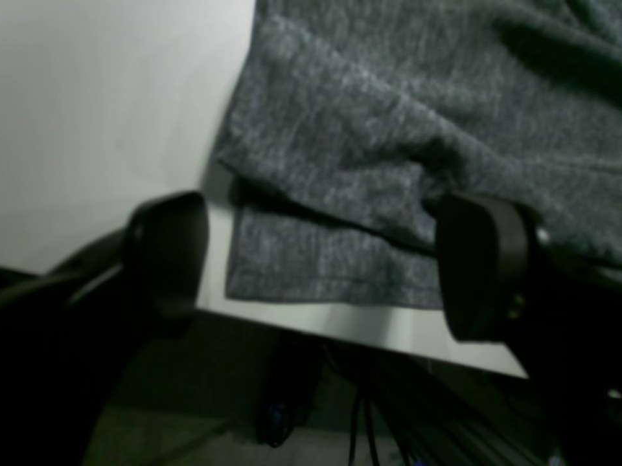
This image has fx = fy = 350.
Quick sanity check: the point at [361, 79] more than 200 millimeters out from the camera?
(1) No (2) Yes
(1) No
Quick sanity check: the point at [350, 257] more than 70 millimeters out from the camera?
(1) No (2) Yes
(2) Yes
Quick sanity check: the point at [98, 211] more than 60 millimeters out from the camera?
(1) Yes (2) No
(1) Yes
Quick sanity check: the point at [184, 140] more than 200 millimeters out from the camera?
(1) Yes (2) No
(2) No
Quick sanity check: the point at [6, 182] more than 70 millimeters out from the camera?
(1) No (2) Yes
(2) Yes
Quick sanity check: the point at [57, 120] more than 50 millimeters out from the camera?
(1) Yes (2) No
(1) Yes
